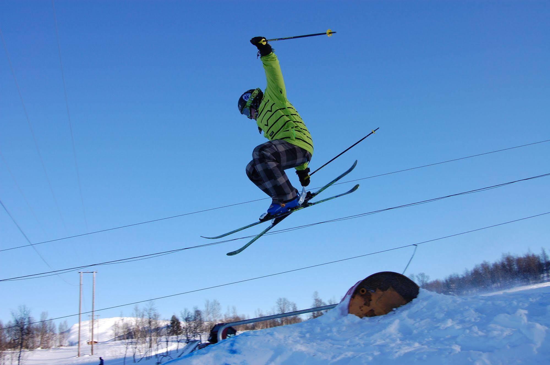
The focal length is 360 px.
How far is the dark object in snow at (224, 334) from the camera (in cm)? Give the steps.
Edge pixels: (208, 341), (236, 329)
Real span ≈ 29.1 cm
Apparent span = √((236 - 208)² + (341 - 329)²) = 30 px
Depth = focal length × real span / apparent span = 360 × 29.1 / 30 = 349.2 cm
